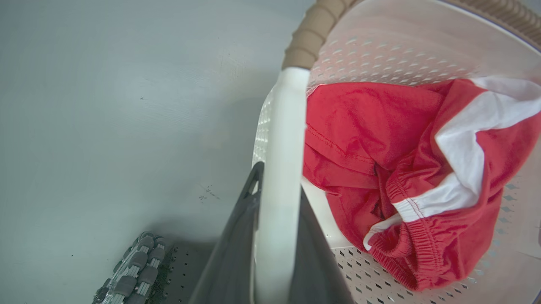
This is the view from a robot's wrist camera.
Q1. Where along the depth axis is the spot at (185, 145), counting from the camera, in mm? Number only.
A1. 319

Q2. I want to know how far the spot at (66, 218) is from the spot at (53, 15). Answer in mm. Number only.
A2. 274

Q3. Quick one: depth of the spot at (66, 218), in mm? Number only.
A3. 286

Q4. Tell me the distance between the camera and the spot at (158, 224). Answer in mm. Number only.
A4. 330

